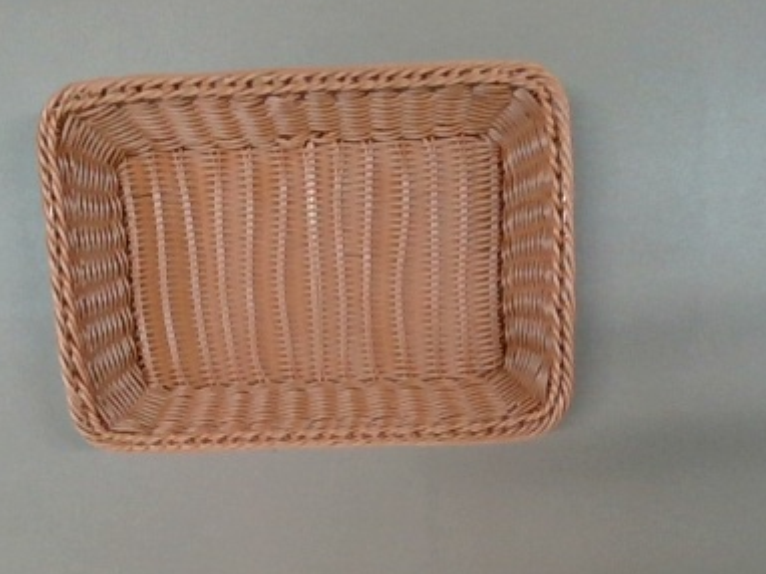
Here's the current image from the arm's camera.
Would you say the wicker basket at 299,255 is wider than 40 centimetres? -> No
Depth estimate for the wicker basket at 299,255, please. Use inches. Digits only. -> 22.4
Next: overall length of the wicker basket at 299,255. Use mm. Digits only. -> 344
